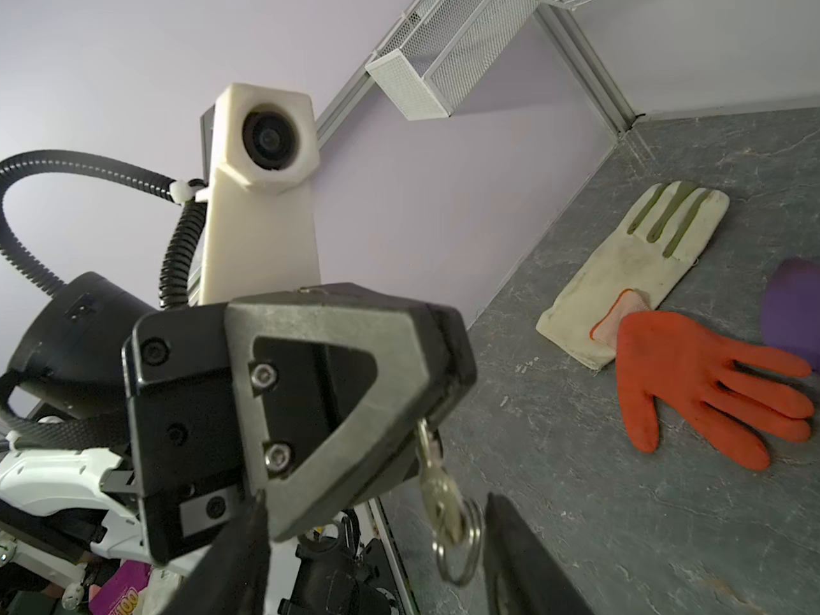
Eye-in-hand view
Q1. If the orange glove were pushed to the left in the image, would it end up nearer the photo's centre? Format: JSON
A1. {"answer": "yes"}

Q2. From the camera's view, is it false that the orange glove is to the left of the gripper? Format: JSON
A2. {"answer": "yes"}

